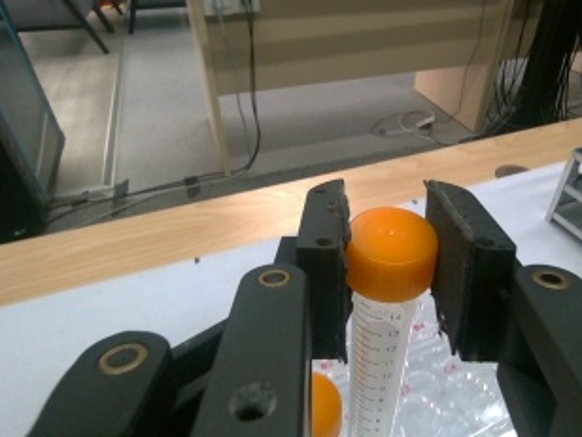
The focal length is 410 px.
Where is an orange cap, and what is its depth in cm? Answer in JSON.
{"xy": [392, 250], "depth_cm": 9.2}
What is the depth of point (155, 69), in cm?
264.4
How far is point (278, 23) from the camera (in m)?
1.349
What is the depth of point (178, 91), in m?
2.346
